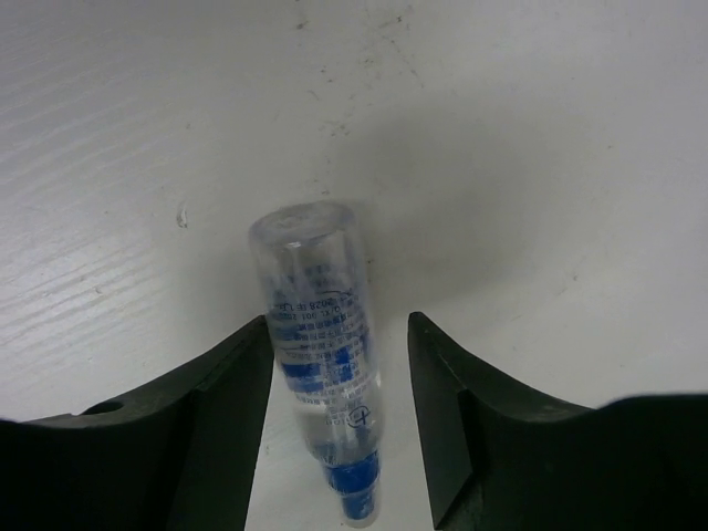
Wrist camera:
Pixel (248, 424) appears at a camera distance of 11 centimeters.
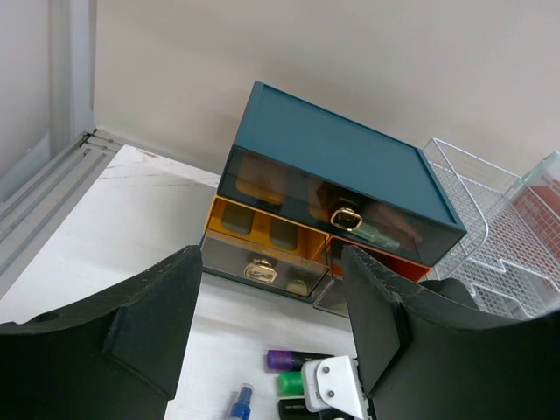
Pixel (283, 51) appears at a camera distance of 61 centimeters.
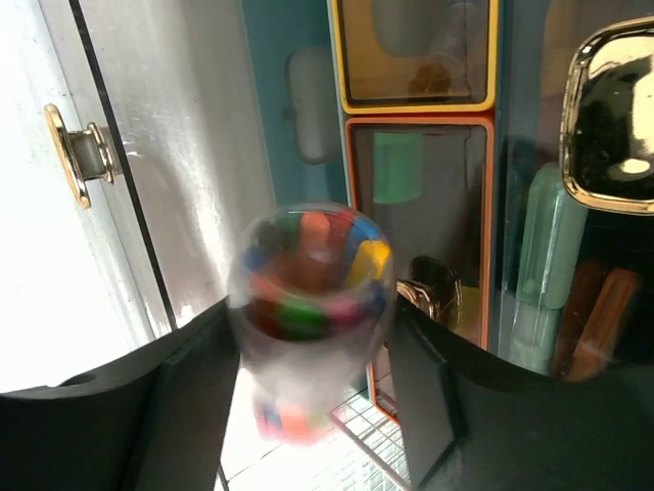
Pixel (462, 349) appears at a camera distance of 9 centimeters.
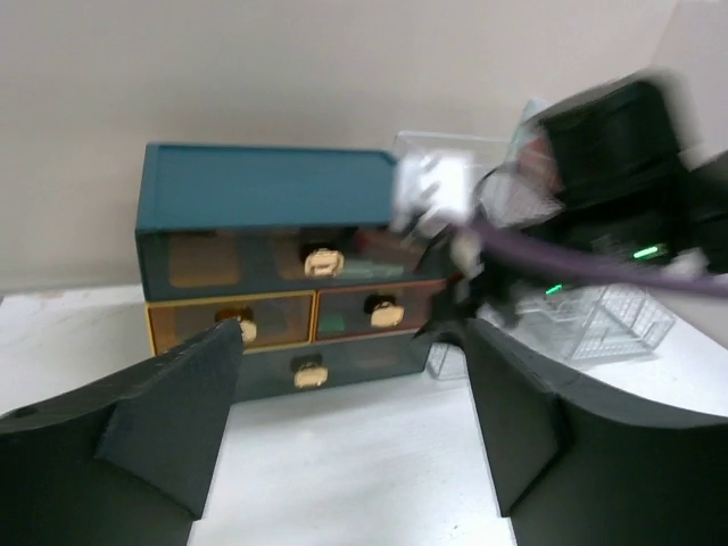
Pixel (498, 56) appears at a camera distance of 72 centimeters.
